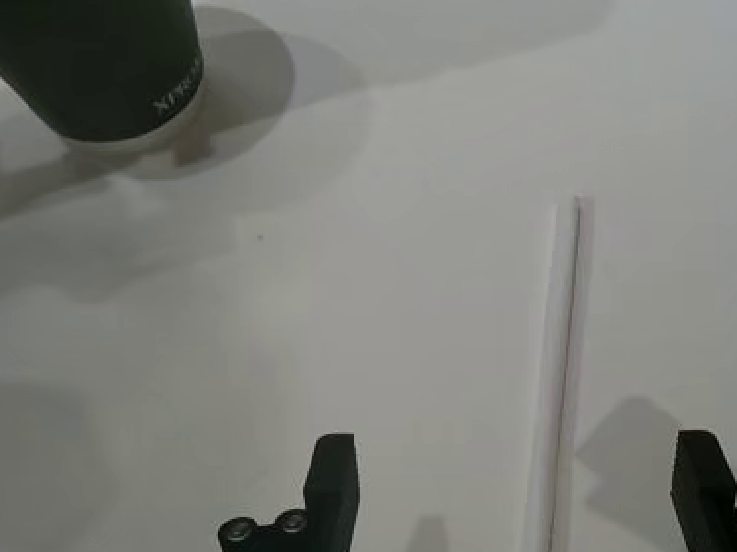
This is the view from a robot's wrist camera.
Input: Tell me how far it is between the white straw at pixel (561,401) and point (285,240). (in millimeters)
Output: 113
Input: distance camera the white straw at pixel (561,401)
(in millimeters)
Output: 242
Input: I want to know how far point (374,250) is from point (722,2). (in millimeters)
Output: 193
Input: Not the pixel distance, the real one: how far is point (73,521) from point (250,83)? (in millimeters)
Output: 177
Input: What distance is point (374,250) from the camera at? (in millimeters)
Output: 278
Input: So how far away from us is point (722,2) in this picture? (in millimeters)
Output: 321
